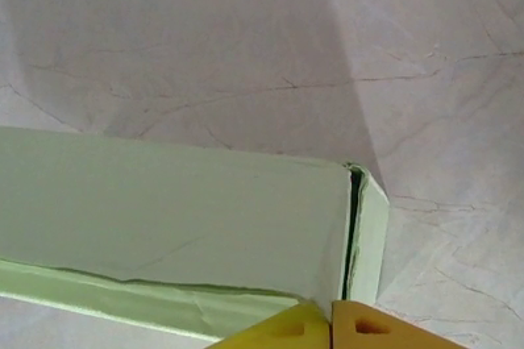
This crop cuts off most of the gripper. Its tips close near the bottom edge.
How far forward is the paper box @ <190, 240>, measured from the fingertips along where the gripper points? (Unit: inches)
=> 0.5
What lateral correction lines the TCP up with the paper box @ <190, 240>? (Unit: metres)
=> left by 0.027
